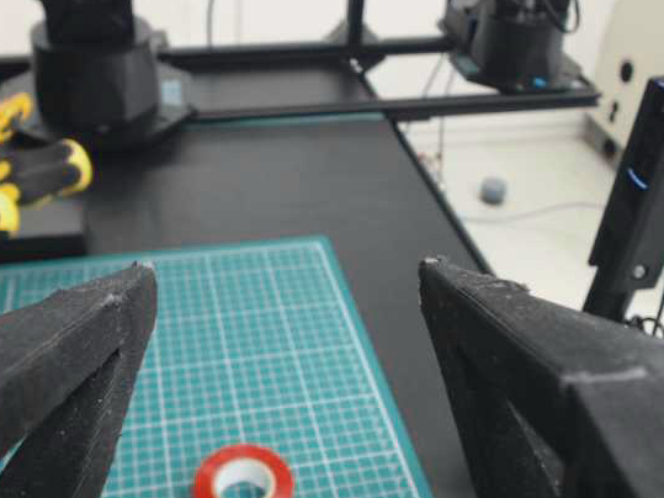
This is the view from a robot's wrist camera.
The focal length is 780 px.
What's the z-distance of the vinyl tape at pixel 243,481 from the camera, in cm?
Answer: It's about 48.4 centimeters away.
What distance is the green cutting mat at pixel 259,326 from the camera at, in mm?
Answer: The depth is 599 millimeters.
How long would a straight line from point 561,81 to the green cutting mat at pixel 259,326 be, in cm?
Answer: Somewhere around 54.8 centimeters.
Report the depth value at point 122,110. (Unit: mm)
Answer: 786 millimeters, roughly.
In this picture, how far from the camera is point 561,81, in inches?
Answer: Close to 37.4 inches.
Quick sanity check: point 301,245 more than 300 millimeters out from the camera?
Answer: yes
